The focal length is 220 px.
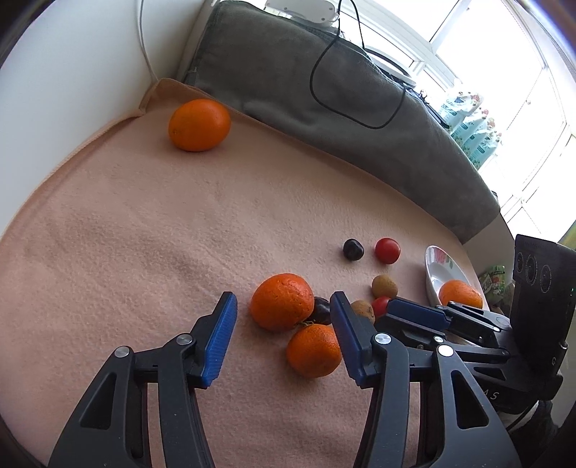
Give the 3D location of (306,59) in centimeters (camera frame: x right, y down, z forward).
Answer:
(3.3, -26.8, 24.9)

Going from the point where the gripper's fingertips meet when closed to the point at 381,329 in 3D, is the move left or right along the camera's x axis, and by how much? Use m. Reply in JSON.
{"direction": "right", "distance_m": 0.069}

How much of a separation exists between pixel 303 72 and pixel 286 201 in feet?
0.693

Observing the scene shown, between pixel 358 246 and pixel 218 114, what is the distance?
8.43 inches

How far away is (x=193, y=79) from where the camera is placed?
0.858 ft

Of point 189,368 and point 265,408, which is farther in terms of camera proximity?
point 265,408

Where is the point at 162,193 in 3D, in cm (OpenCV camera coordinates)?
(-10.7, -4.0, 17.1)

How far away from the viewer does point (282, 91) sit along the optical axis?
0.294 metres

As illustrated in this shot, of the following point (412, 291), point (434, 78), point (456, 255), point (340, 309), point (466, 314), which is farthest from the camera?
point (434, 78)

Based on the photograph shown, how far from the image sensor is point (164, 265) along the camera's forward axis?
0.135 m

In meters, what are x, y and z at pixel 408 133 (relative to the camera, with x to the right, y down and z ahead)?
(0.220, -0.187, 0.313)

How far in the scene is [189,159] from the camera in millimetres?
215

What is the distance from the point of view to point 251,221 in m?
0.200

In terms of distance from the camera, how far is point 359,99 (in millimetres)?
286

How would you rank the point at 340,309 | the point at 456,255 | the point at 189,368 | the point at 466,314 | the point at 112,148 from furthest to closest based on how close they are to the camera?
1. the point at 456,255
2. the point at 112,148
3. the point at 466,314
4. the point at 340,309
5. the point at 189,368

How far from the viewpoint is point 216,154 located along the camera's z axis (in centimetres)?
24.2

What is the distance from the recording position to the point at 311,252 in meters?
0.213

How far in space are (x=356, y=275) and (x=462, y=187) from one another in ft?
1.385

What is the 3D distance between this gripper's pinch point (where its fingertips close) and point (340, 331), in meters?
0.044

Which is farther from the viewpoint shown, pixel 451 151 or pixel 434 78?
pixel 434 78

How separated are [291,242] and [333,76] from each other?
0.854 ft

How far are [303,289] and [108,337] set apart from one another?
124mm

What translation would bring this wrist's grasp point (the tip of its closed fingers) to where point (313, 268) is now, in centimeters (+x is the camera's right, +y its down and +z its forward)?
(2.7, -0.8, 7.0)

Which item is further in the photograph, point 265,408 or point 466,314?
point 466,314

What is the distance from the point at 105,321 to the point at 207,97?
1.056 ft

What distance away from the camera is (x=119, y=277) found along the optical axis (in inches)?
4.43

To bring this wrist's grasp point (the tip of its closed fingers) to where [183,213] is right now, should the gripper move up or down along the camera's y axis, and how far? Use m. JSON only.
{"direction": "up", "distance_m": 0.056}
